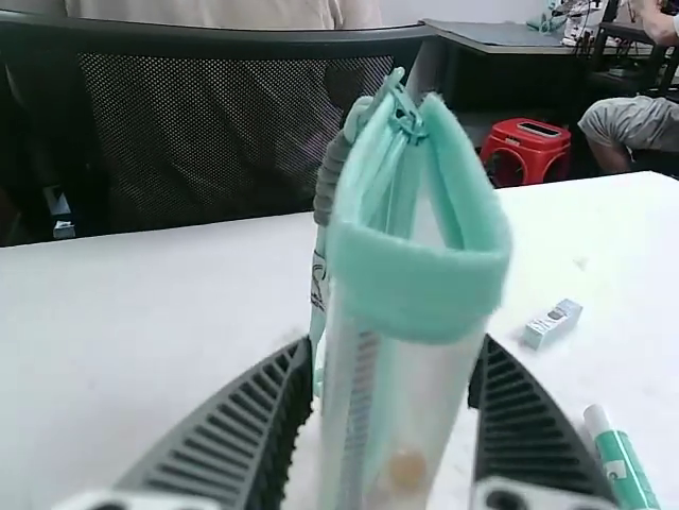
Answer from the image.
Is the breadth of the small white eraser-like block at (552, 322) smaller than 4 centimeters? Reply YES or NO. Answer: YES
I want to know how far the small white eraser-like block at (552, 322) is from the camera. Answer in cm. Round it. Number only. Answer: 31
